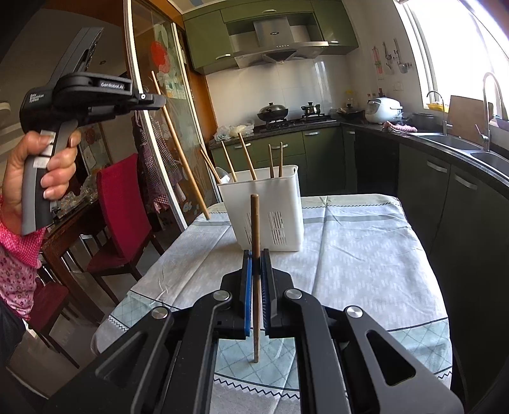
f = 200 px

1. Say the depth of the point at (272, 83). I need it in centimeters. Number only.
191.4
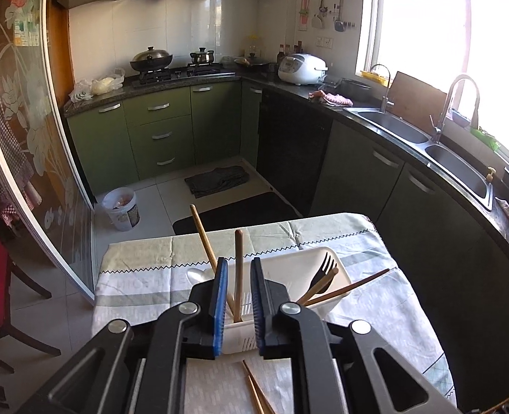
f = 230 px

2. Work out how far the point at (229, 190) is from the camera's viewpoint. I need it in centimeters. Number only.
170.6
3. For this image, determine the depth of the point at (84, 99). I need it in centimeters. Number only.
111.2
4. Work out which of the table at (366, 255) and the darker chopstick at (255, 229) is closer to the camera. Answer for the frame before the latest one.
darker chopstick
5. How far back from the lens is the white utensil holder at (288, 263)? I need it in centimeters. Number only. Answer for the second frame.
23.7
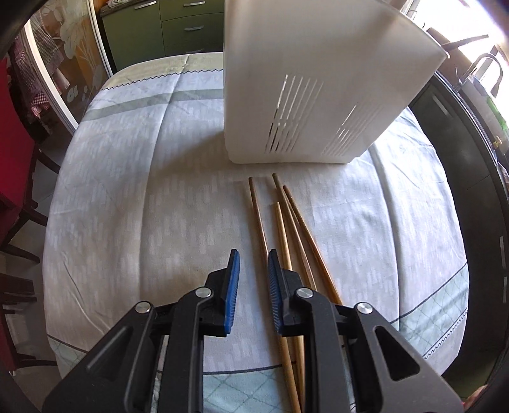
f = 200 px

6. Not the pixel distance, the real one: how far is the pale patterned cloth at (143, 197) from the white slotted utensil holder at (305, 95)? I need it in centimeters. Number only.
14.9
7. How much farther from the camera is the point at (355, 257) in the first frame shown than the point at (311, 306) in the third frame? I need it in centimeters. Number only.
25.1
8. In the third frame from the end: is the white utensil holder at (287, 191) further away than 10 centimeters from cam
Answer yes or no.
yes
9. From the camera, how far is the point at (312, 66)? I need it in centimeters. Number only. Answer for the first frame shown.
177.0
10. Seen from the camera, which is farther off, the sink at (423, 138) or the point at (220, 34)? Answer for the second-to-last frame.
point at (220, 34)
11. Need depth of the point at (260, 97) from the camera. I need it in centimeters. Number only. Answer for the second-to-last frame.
139.7
